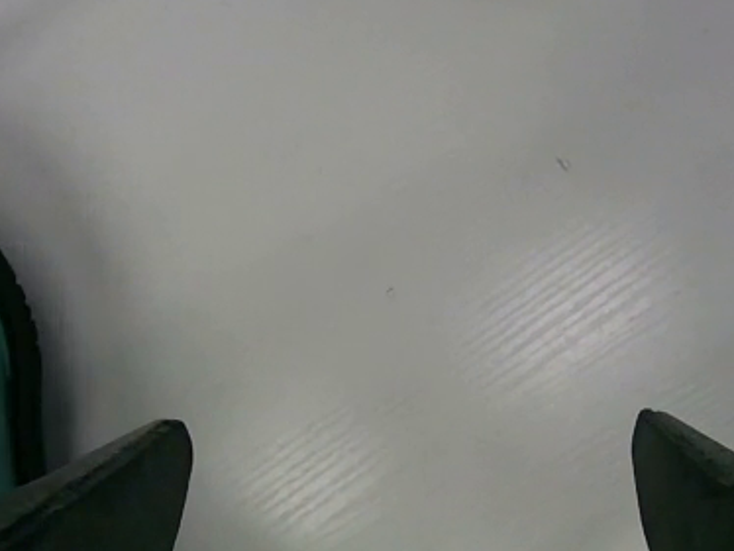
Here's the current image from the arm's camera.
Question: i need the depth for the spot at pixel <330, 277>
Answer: The spot at pixel <330, 277> sits about 33.9 cm away.

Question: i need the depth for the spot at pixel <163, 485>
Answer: The spot at pixel <163, 485> sits about 13.7 cm away.

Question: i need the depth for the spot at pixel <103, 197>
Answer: The spot at pixel <103, 197> sits about 37.2 cm away.

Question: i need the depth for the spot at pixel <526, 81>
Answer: The spot at pixel <526, 81> sits about 34.0 cm away.

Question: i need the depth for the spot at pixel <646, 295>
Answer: The spot at pixel <646, 295> sits about 30.8 cm away.

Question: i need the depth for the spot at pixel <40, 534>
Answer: The spot at pixel <40, 534> sits about 9.6 cm away.

